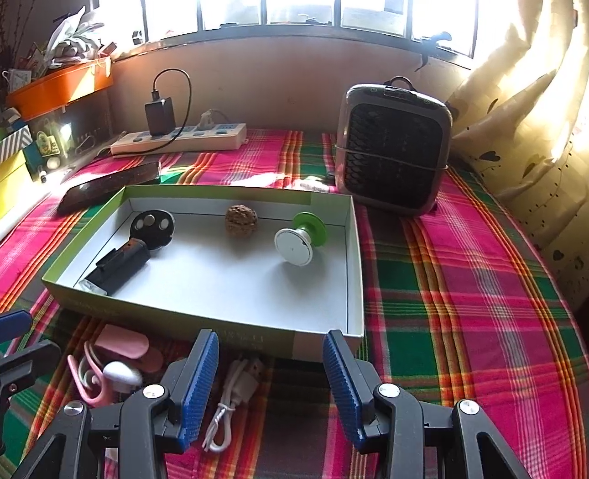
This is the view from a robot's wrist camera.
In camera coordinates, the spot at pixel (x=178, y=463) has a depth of 10.7 cm.
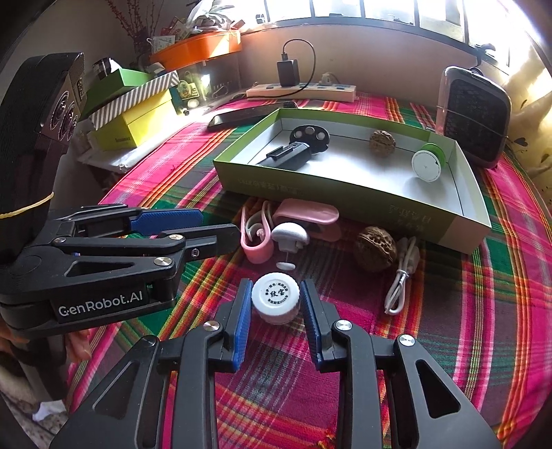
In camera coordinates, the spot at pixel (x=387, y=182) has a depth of 18.4 cm.
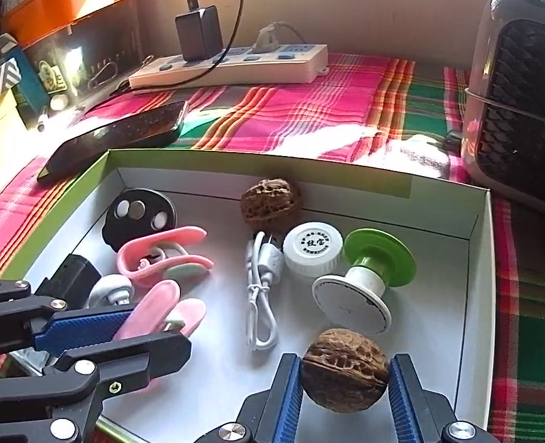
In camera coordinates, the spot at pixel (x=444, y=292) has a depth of 14.5 cm.
